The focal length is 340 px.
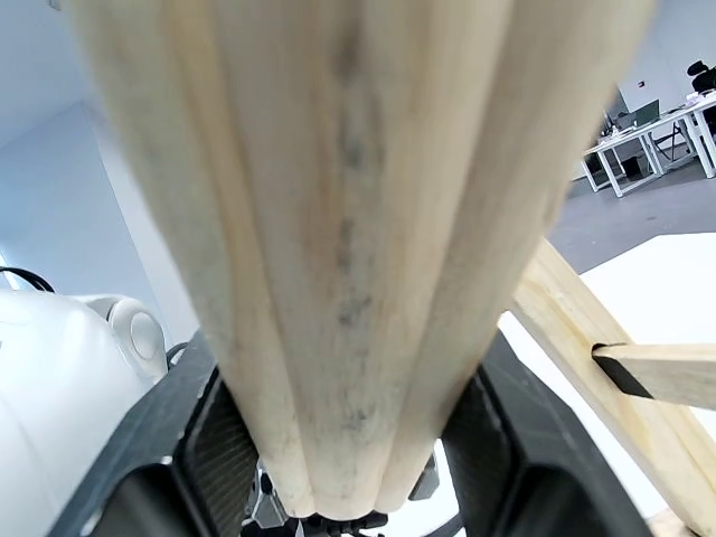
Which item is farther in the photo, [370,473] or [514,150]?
[370,473]

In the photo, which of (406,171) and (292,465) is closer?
(406,171)

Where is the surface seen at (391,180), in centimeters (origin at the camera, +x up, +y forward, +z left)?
(1.2, 3.6, -0.4)

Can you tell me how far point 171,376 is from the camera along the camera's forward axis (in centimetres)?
6.3

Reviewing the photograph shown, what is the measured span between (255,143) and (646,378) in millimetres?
205

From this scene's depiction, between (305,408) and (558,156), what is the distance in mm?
53

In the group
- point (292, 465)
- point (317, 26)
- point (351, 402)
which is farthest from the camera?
point (292, 465)

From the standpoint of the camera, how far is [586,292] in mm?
195

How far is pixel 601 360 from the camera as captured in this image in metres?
0.184

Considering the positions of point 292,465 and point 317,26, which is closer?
point 317,26

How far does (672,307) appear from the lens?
1.397 feet

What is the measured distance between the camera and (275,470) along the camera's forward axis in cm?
8.1

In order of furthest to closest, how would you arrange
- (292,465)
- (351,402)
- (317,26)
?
(292,465)
(351,402)
(317,26)

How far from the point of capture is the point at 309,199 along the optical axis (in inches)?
1.46

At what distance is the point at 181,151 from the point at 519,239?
0.133 ft

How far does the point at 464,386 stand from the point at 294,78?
55mm

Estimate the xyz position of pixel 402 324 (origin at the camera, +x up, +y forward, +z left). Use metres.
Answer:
(-0.005, 0.050, -0.007)

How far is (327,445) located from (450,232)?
0.166 ft

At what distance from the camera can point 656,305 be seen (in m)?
0.447

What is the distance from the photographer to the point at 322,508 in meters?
0.101

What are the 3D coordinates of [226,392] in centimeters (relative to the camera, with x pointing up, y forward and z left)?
(-1.8, 6.1, 2.3)

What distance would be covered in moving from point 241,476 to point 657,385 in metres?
0.188

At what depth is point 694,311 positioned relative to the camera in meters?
0.397
